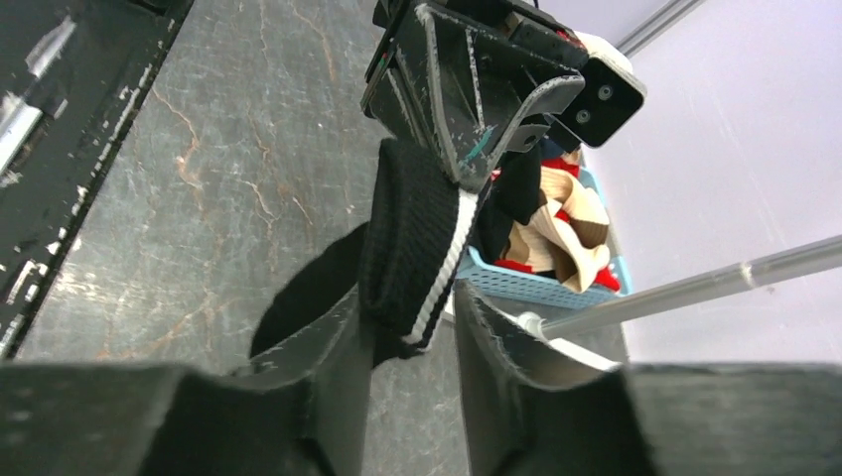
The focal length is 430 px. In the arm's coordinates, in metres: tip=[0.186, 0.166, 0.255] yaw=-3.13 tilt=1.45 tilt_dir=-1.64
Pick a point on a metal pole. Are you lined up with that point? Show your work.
Metal pole: pixel (811, 258)
Spot straight below the gripper: (414, 287)
Gap right in the picture: about 0.315 m
Gap up in the picture: about 0.086 m
Picture right, in the arm's axes = (cos(yaw), sin(yaw)) = (cos(-3.13), sin(-3.13)) = (-1.000, -0.012)
Picture up, in the arm's axes = (-sin(yaw), cos(yaw)) = (0.012, -1.000)
Move = gap right * picture right + gap up * picture up = 0.315 * (-1.000, -0.012) + 0.086 * (0.012, -1.000) = (-0.314, -0.090) m
Target = tip + move = (0.186, 0.166) + (-0.314, -0.090) = (-0.128, 0.076) m
Distance to move = sqrt((-0.314)^2 + (-0.090)^2) = 0.327 m
Lined up (within 0.02 m)? 0.327 >= 0.02, so no
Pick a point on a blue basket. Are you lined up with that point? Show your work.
Blue basket: pixel (503, 283)
Spot straight below the gripper: (414, 287)
Gap right in the picture: about 0.257 m
Gap up in the picture: about 0.144 m
Picture right, in the arm's axes = (cos(yaw), sin(yaw)) = (cos(-3.13), sin(-3.13)) = (-1.000, -0.012)
Picture up, in the arm's axes = (-sin(yaw), cos(yaw)) = (0.012, -1.000)
Move = gap right * picture right + gap up * picture up = 0.257 * (-1.000, -0.012) + 0.144 * (0.012, -1.000) = (-0.255, -0.147) m
Target = tip + move = (0.186, 0.166) + (-0.255, -0.147) = (-0.069, 0.019) m
Distance to move = sqrt((-0.255)^2 + (-0.147)^2) = 0.294 m
Lined up (within 0.02 m)? 0.294 >= 0.02, so no
